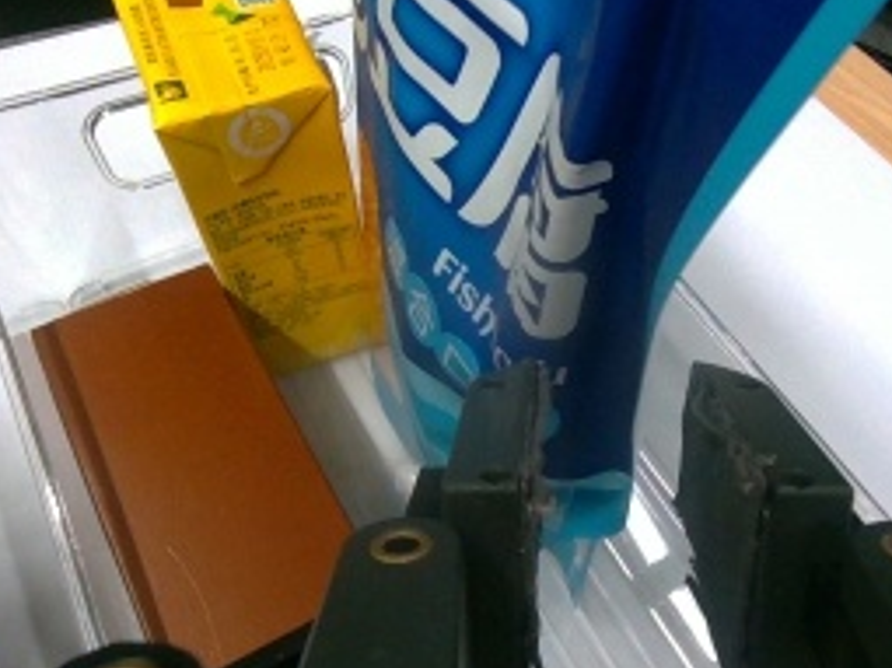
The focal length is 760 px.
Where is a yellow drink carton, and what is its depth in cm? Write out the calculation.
Position in the image: (243, 99)
Edges: (179, 180), (338, 127)
Apparent size = √((338 − 179)² + (180 − 127)²) = 168 px
Real size ≈ 4.0 cm
Distance = focal length × real size / apparent size = 760 × 4.0 / 168 = 18.1 cm
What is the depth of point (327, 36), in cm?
25.3
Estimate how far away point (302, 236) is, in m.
0.210
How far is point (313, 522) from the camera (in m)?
0.174
